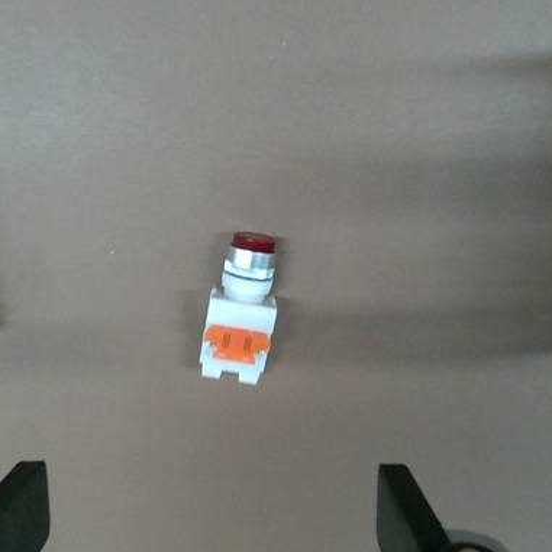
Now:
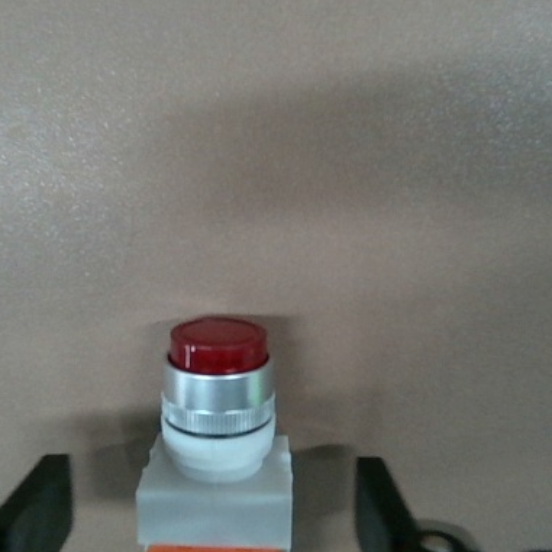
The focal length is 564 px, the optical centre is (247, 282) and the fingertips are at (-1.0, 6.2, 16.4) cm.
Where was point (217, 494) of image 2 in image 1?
[244, 305]
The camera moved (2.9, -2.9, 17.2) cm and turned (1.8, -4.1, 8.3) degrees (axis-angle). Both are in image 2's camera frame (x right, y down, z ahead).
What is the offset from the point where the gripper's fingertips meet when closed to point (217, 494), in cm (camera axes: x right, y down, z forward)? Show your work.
In image 1: (244, 305)
Lens distortion: small
Corrected for the turn = (244, 305) rotated by (-1.8, 4.1, -8.3) degrees = (289, 320)
Parallax in y = 320 - 494 = -174 px
Pixels from centre = 320 - 282 = 38 px
Depth = (focal length * move down - pixels from centre * move ahead) / parallax = (564 * (-2.9) - 38 * 17.2) / (-174) = (-1635.6 - 653.6) / (-174) = -2289.2 / (-174) = 13.2 cm
Right of the camera = (x - centre x) * depth / focal length = (217 - 247) * 13.2 / 564 = -0.7 cm
Down from the camera = (y - centre y) * depth / focal length = (494 - 282) * 13.2 / 564 = 5.0 cm
From the fingertips = (right, down, depth) - fingertips = (-0.7, 5.0, 13.2) - (-1.0, 6.2, 16.4) = (0.3, -1.2, -3.2) cm
Between the fingers? maybe
